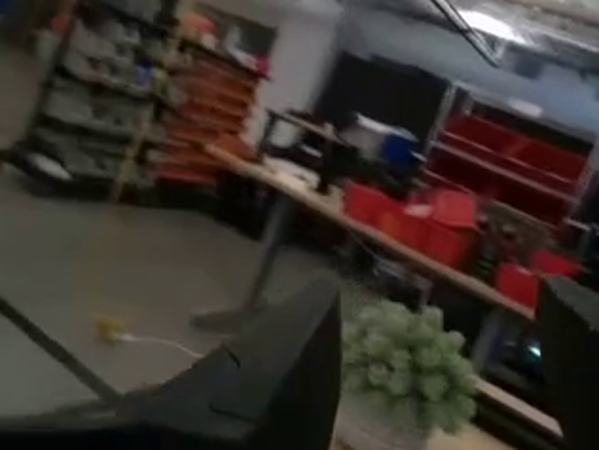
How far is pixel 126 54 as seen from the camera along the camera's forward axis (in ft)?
14.51

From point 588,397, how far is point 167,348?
2876 mm

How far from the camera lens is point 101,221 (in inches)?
167.42

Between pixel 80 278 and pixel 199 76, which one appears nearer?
pixel 80 278

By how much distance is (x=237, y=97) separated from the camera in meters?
5.33

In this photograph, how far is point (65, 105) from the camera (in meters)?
4.34

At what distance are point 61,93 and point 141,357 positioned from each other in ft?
7.62

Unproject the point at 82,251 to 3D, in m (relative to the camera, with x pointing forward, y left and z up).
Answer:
(3.605, 1.174, -0.141)

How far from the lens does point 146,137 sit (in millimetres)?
4943

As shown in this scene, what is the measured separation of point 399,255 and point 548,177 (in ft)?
8.78

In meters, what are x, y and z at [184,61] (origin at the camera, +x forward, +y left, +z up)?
(4.914, 0.872, 1.273)

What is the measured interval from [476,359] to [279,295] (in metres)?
1.49

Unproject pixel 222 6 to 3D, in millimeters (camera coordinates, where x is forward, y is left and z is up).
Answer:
(5727, 687, 2007)

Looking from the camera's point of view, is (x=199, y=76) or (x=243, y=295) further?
(x=199, y=76)

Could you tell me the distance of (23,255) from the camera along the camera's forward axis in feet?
10.72

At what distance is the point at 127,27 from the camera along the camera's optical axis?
14.306 feet

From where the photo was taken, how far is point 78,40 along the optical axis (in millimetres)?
4208

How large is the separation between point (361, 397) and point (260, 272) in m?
2.95

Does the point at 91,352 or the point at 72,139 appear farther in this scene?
the point at 72,139

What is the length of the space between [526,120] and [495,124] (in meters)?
0.25

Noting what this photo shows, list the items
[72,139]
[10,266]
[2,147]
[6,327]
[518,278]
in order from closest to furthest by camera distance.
[518,278]
[6,327]
[10,266]
[72,139]
[2,147]

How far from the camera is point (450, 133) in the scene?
510.1cm

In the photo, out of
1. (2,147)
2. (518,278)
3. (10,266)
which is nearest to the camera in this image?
(518,278)
